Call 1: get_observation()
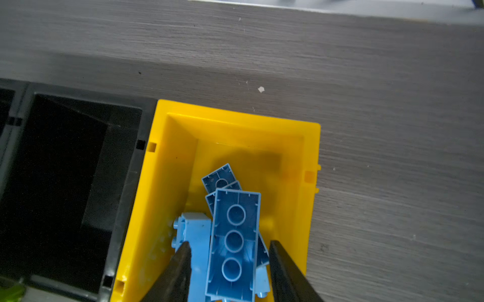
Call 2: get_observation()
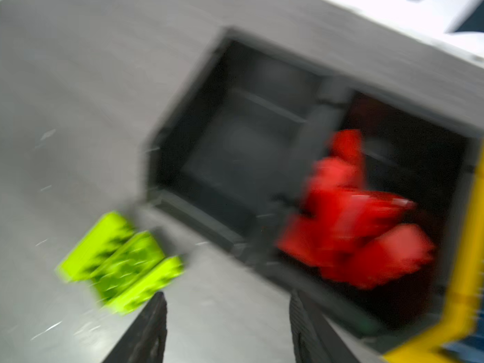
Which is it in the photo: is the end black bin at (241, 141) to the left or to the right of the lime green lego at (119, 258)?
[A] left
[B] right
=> B
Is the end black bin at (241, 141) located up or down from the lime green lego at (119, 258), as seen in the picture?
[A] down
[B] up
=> B
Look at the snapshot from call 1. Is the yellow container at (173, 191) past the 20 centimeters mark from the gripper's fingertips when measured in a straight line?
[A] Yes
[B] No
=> B
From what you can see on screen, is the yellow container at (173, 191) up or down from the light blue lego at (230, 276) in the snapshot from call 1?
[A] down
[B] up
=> B
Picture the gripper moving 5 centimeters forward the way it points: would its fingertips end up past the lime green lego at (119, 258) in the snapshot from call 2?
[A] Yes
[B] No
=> B
